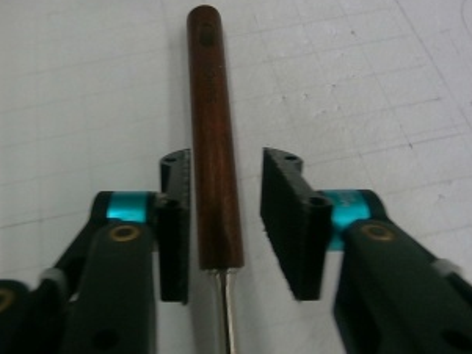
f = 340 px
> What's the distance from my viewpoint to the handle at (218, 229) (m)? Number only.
0.123
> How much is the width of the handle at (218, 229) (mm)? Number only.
16
